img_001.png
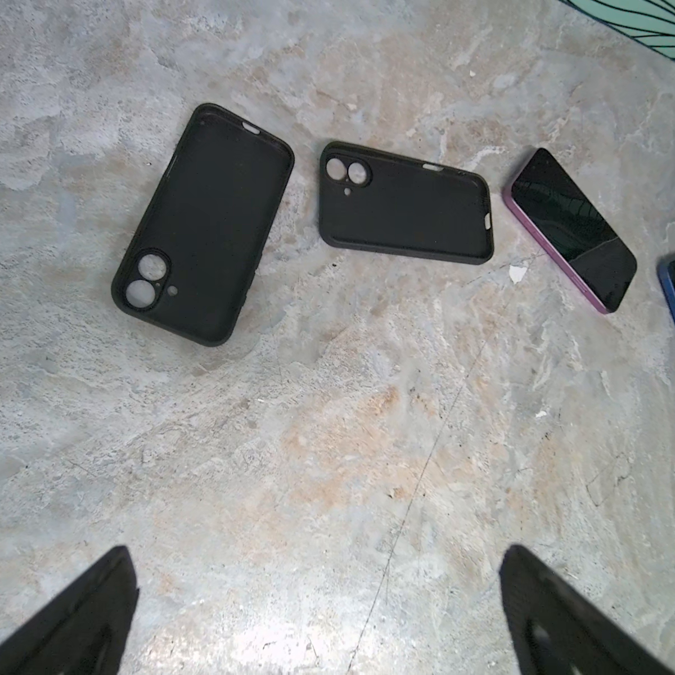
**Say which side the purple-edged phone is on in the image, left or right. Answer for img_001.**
right

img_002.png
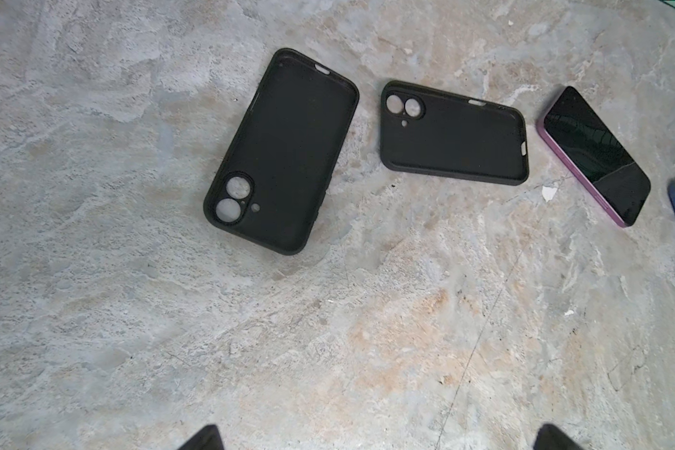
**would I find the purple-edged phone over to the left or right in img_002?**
right

